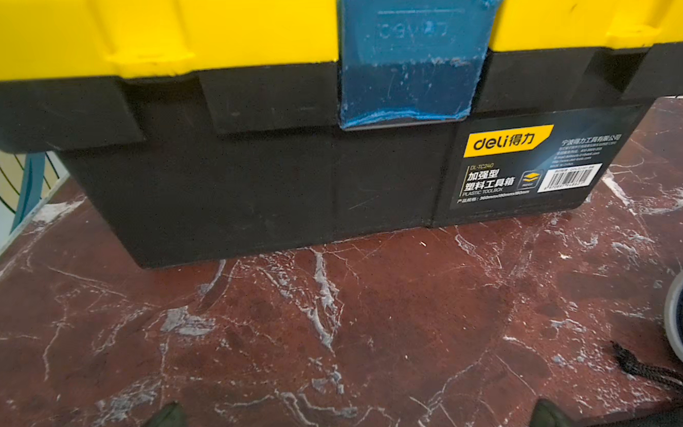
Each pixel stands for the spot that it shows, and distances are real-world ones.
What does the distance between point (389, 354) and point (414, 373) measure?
0.017m

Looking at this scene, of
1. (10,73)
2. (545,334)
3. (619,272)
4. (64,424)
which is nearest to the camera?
(10,73)

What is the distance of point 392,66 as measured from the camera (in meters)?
0.145

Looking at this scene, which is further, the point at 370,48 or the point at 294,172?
the point at 294,172

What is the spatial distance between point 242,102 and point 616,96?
7.71 inches

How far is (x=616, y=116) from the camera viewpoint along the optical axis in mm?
200

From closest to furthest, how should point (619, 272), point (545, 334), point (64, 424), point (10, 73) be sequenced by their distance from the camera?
point (10, 73) < point (64, 424) < point (545, 334) < point (619, 272)

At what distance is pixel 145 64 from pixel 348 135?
0.088 m

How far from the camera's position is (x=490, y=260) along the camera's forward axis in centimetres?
23.8

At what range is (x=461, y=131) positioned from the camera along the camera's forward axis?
188mm

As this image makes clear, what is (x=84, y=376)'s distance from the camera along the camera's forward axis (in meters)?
0.189

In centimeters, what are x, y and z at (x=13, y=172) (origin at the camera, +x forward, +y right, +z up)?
(32.6, -29.4, 3.4)

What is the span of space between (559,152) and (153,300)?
0.270 meters

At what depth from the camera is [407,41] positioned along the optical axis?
139mm

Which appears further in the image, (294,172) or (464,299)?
(464,299)

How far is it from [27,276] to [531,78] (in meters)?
0.317

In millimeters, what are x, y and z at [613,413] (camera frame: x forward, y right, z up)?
(174, 143, -99)

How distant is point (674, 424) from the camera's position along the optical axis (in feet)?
0.547

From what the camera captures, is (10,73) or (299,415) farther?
(299,415)

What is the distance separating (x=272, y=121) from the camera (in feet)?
0.514

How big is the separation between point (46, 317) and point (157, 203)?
0.344 ft

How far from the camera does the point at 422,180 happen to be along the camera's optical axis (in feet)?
0.691

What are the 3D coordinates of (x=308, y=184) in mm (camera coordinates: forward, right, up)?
(195, -18, 15)
